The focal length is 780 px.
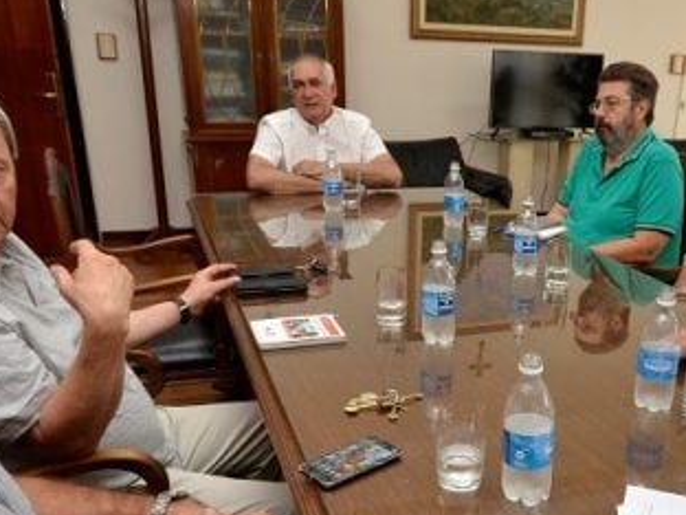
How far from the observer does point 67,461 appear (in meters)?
1.50

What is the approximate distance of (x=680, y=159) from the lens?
119 inches

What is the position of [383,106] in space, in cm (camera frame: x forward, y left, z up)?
(533, -31, 97)

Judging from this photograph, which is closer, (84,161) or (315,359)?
(315,359)

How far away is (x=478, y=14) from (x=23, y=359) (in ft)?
14.4

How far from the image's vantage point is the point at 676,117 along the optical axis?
5730mm

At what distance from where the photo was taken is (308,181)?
134 inches

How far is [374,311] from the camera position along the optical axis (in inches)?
72.0

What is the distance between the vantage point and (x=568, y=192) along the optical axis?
10.8ft

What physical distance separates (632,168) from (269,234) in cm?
136

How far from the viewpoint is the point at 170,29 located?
5056mm

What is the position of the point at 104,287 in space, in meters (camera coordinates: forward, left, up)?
(1.47, 0.39, -0.06)

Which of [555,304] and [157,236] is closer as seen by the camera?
[555,304]

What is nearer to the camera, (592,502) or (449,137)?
(592,502)

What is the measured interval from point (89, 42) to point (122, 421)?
12.4ft

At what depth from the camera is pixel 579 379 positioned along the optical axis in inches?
56.2

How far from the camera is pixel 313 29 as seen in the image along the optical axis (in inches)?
190

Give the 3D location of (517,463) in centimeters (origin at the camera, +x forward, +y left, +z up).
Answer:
(99, -23, -27)

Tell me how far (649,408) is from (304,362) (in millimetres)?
672

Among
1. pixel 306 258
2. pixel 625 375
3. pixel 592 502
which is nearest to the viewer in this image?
pixel 592 502

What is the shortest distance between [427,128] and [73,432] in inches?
167

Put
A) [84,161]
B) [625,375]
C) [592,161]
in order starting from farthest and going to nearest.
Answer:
[84,161]
[592,161]
[625,375]

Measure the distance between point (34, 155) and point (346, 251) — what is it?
301 cm
